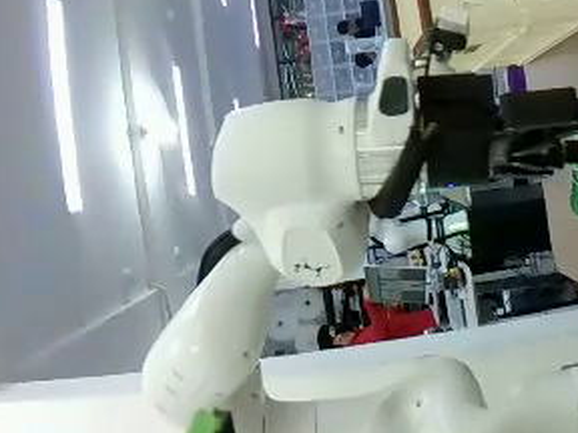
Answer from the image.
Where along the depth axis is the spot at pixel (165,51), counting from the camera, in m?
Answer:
4.451 m or so.
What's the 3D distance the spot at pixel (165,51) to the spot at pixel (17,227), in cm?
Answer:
Close to 214.4 cm.
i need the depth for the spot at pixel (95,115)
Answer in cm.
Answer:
340.7 cm from the camera.
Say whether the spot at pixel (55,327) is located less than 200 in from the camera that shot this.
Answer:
Yes.
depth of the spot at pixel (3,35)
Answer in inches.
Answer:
104.6 in from the camera.
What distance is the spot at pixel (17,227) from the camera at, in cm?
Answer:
The camera is 261.5 cm from the spot at pixel (17,227).
